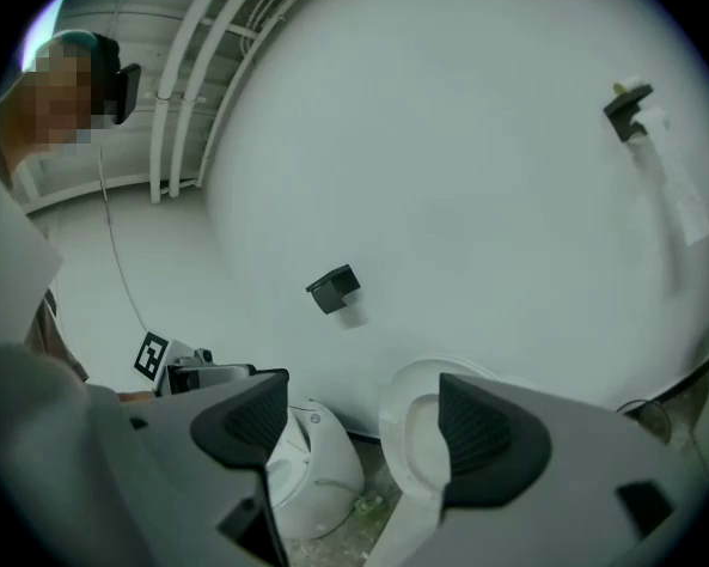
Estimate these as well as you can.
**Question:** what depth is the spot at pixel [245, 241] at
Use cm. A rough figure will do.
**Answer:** 107

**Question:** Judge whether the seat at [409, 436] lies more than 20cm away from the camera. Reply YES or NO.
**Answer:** YES

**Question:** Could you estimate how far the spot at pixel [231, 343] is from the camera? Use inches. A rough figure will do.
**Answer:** 48

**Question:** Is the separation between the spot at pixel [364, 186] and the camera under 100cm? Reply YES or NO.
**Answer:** YES

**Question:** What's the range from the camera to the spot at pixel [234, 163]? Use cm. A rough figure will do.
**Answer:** 94

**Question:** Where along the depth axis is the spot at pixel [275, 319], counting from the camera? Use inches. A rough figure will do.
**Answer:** 44

